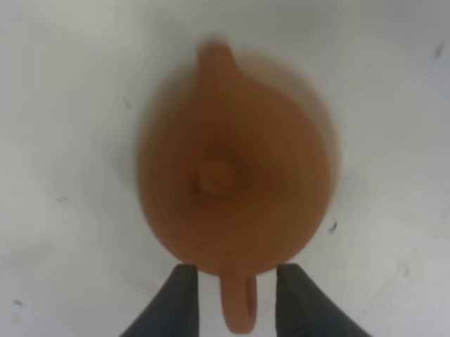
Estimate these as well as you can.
**Question:** would 0.06 m of forward travel leave the gripper short of the teapot near (232, 185)
(yes/no)
**Answer:** yes

**Question:** how far forward along the gripper's axis is the loop handle near (238, 312) relative to the finger tips
**Answer:** approximately 0.107 m

**Question:** Determine the vertical component, in the gripper camera image, of the loop handle near (238, 312)'s offset from the gripper's pointing line.
**Answer:** down 0.108 m

